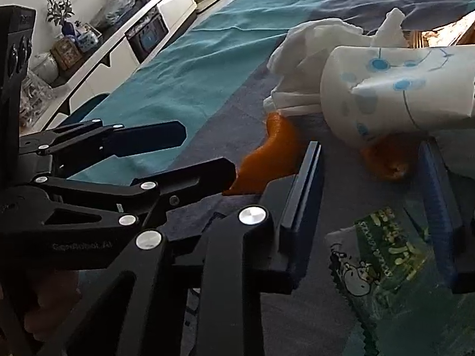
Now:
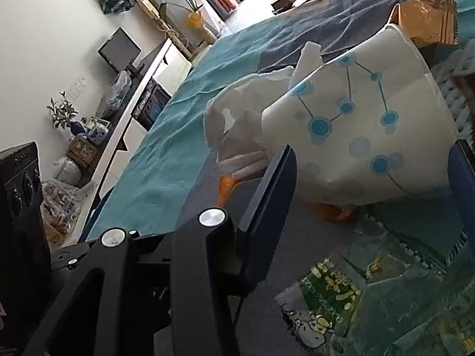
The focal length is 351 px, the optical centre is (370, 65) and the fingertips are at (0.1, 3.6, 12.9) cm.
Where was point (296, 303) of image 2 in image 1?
[349, 246]
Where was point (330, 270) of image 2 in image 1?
[390, 220]
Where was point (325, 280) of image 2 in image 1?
[383, 230]
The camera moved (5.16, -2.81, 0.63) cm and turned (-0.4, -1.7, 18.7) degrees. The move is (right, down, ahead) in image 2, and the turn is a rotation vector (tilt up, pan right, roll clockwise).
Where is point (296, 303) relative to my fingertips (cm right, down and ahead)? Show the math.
Same point in image 1: (349, 246)
Lens distortion: too large to triangulate
Estimated depth ≈ 11.4 cm
Right of the camera ≈ -2.9 cm
Down from the camera ≈ 9.5 cm
From the fingertips = (right, down, depth) − fingertips = (-2.9, 9.5, 11.4) − (0.1, 3.6, 12.9) = (-3.0, 5.9, -1.5) cm
Is that point where the fingertips would close? no
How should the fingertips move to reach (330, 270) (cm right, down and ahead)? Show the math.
Same point in image 1: (390, 220)
Lens distortion: too large to triangulate
Estimated depth ≈ 12.3 cm
Right of the camera ≈ -1.6 cm
Down from the camera ≈ 8.2 cm
From the fingertips = (right, down, depth) − fingertips = (-1.6, 8.2, 12.3) − (0.1, 3.6, 12.9) = (-1.7, 4.6, -0.6) cm
Is that point where the fingertips would close? no
